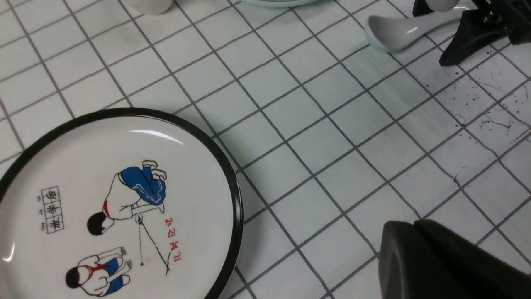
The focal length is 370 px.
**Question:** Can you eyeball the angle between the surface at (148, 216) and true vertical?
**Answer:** 90°

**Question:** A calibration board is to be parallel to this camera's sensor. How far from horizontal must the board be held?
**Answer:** 25°

